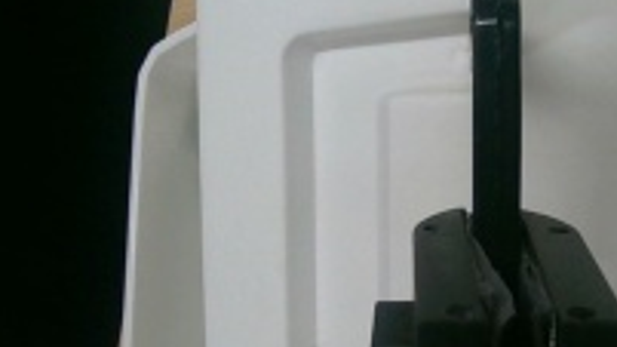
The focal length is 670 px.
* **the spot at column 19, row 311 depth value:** 119.8 cm.
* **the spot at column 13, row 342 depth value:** 119.4 cm.
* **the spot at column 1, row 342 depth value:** 117.9 cm.
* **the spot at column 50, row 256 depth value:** 122.6 cm.
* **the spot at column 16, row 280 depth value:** 119.4 cm.
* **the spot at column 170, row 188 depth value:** 39.8 cm.
